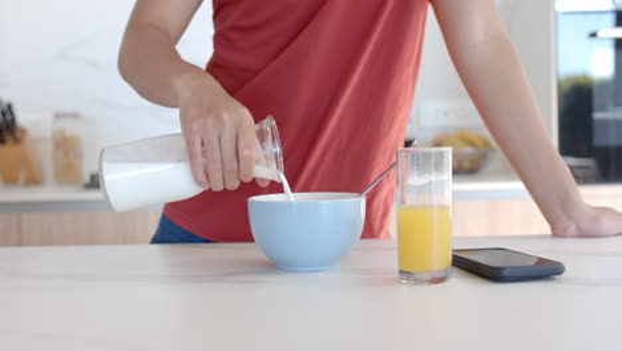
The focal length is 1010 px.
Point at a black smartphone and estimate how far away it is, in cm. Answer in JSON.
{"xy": [505, 265], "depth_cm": 112.1}
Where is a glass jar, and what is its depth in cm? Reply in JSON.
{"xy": [68, 148], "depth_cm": 284.4}
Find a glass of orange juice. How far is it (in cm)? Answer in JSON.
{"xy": [424, 214], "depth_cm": 111.4}
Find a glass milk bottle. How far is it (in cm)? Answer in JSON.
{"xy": [170, 168], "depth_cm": 122.4}
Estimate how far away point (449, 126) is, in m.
3.135
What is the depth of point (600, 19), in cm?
270.8
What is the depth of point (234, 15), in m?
1.592
